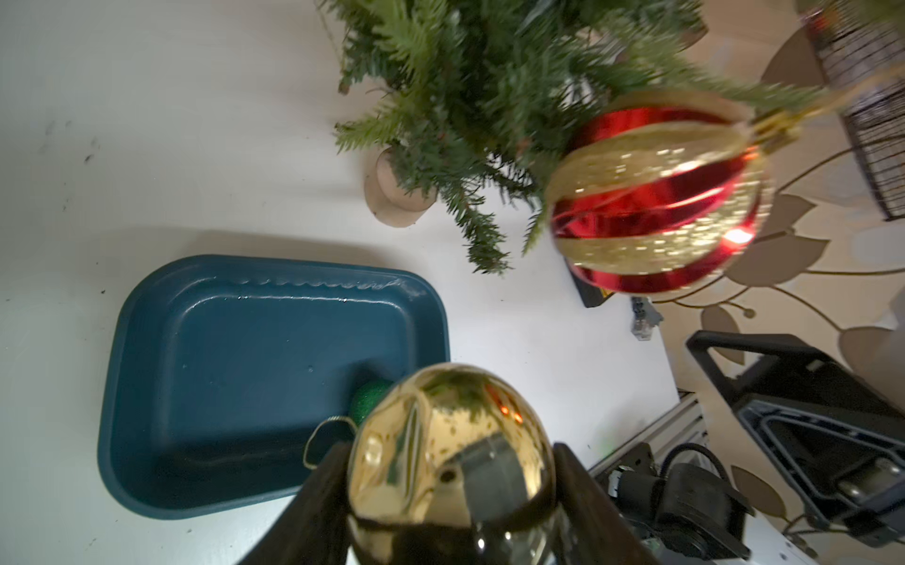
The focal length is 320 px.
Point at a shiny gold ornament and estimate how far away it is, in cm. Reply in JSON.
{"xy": [450, 462], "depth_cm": 6.9}
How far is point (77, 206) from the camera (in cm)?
25.2
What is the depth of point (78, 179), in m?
0.256
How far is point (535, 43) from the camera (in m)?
0.162
